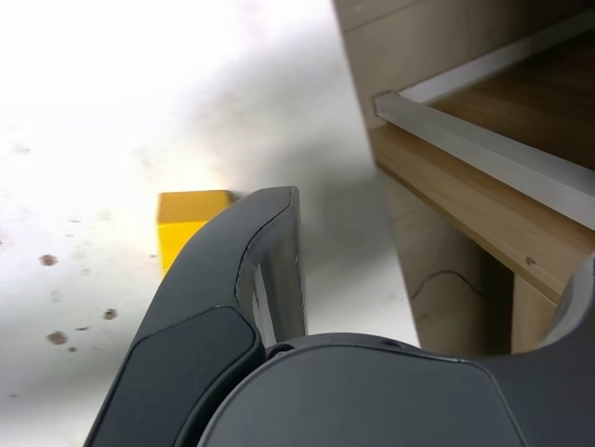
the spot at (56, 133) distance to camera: 190 mm
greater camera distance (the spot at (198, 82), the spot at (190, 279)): the spot at (198, 82)
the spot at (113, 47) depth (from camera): 179 mm
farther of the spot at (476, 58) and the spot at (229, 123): the spot at (476, 58)
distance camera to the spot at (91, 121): 192 mm
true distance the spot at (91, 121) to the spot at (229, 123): 73 mm
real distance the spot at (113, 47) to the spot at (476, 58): 1051 mm
